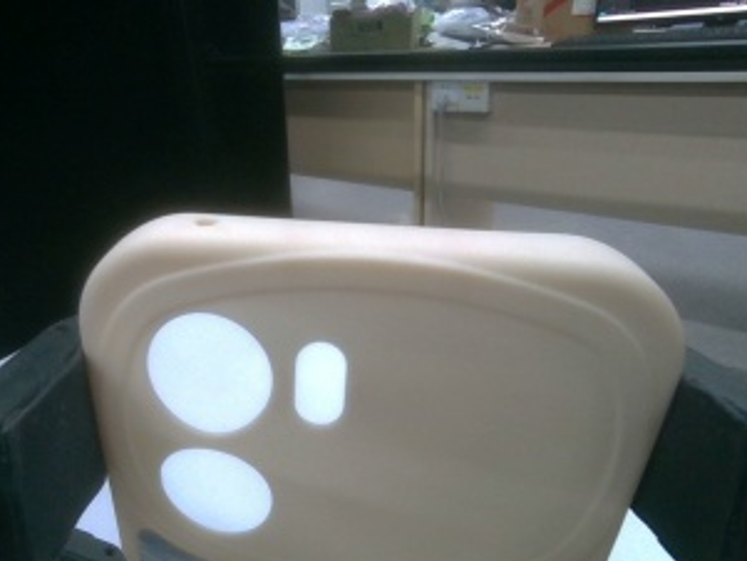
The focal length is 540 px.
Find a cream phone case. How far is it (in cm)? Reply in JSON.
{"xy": [380, 390], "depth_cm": 7.4}
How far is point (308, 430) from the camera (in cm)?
7.8
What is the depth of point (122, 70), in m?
1.271
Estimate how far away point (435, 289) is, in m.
0.068
